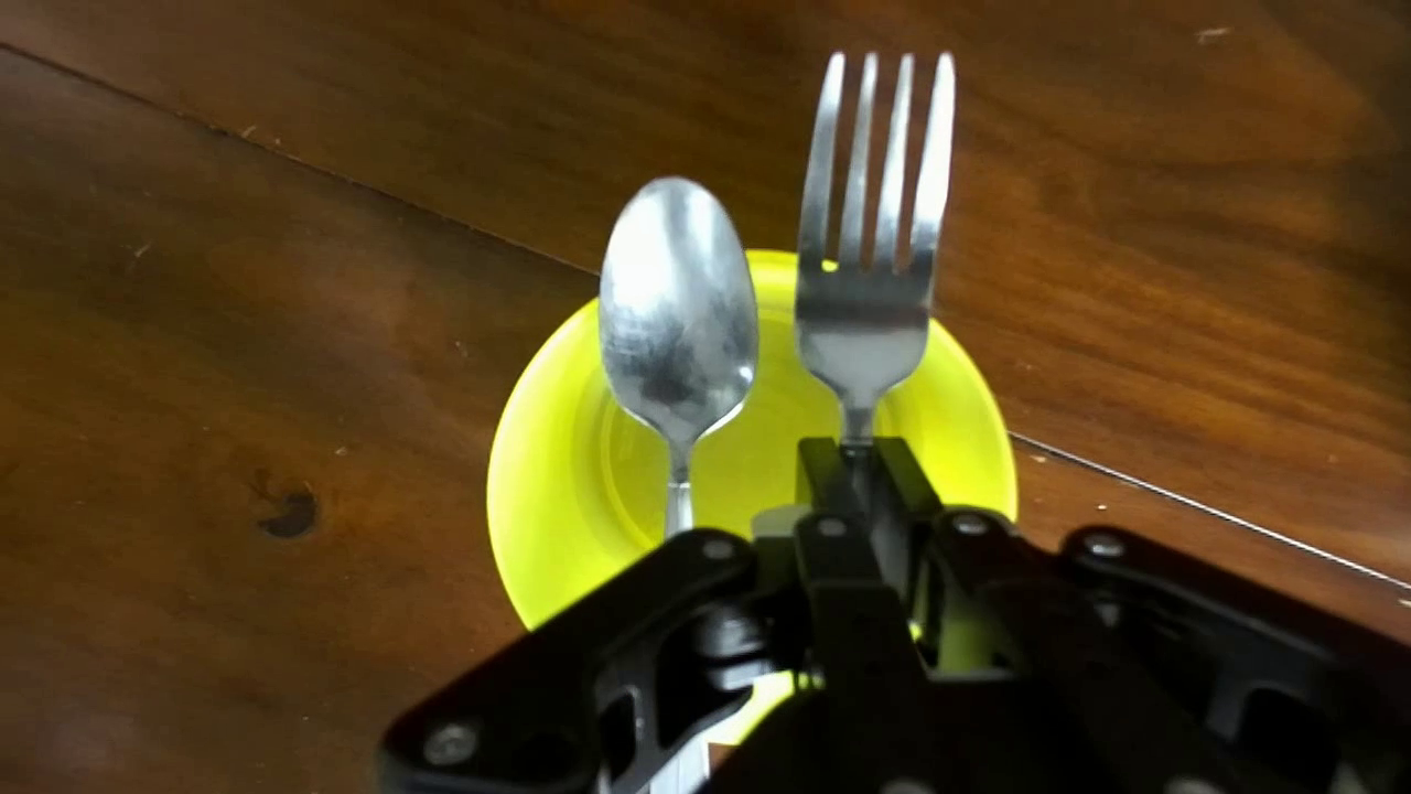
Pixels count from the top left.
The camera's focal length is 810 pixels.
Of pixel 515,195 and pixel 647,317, pixel 515,195 is lower.
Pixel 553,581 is 0.04m above the table.
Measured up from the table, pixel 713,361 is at 0.06m.
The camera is 0.22m above the table.
